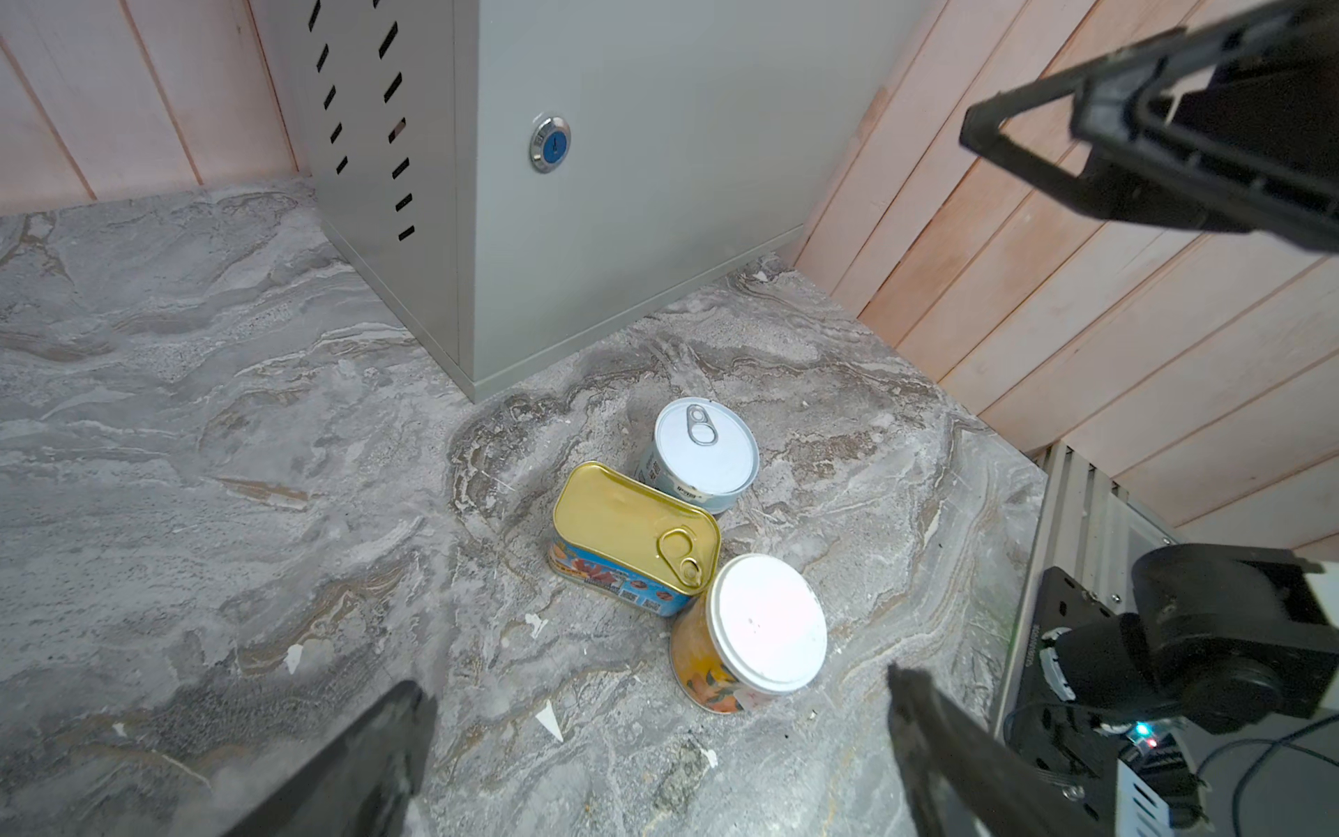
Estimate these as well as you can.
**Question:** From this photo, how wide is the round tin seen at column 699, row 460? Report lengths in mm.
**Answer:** Maybe 73 millimeters.

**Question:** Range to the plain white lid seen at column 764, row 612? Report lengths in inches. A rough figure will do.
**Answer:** Somewhere near 10 inches.

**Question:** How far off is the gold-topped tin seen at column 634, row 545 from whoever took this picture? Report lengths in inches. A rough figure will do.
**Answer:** Depth: 11 inches.

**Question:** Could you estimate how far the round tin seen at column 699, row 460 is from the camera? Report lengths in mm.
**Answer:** I'd say 309 millimeters.

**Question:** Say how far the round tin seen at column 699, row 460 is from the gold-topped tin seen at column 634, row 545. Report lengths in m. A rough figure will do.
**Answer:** I'd say 0.07 meters.

